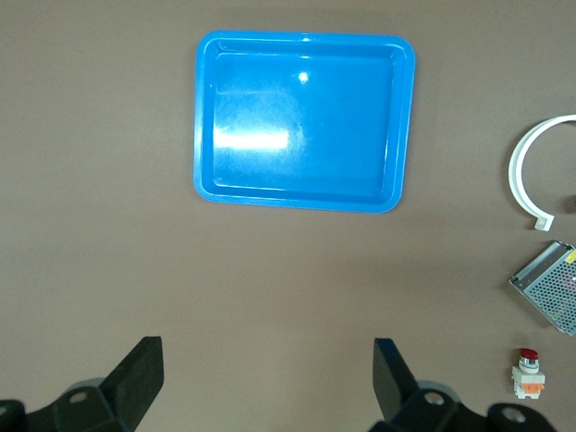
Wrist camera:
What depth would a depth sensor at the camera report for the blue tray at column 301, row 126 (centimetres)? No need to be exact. 58 cm
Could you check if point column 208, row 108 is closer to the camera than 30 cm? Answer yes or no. no
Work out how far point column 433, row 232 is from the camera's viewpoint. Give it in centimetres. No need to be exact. 59 cm
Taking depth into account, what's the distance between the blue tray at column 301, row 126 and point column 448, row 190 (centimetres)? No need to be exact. 26 cm
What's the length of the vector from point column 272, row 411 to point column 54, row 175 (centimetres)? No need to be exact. 58 cm
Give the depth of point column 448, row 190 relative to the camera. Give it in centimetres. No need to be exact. 58 cm
